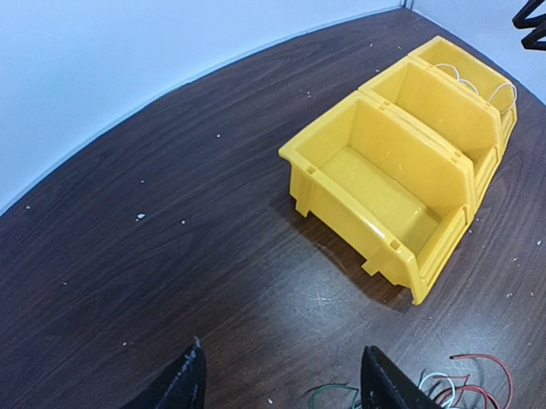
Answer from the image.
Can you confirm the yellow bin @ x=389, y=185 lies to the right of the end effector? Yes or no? Yes
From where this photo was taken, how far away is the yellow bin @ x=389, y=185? Looks like 31.0 cm.
